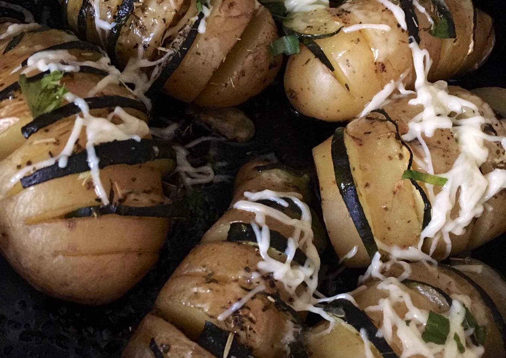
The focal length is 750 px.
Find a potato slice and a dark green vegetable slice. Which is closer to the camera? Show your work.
Potato slice: at (244, 66), depth ≈ 27.0 cm
Dark green vegetable slice: at (105, 157), depth ≈ 22.2 cm
Comparison: 22.2 < 27.0
Answer: dark green vegetable slice
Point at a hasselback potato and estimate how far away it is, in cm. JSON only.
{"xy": [240, 276], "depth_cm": 22.9}
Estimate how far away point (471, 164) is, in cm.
24.8
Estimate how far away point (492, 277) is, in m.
0.26
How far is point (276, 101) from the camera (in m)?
0.31
